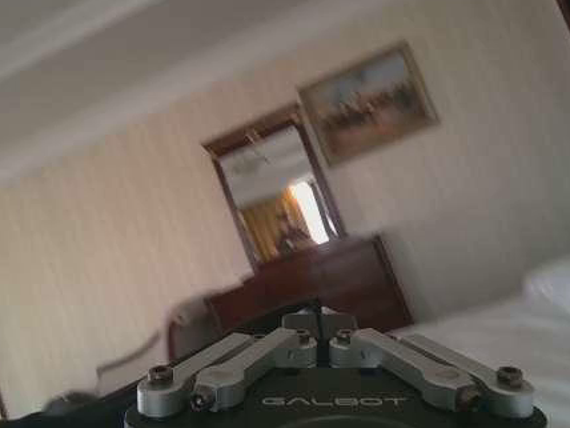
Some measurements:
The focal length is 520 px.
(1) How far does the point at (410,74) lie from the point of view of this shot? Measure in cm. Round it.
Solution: 338 centimeters from the camera.
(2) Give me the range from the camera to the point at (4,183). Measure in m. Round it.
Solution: 4.03 meters, roughly.
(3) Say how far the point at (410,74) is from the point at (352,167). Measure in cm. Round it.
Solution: ~72 centimeters
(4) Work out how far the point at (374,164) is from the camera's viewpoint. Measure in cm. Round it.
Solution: It's about 344 centimeters away.
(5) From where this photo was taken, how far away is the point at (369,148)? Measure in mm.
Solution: That's 3443 millimeters.
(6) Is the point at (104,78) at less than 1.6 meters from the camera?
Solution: No.
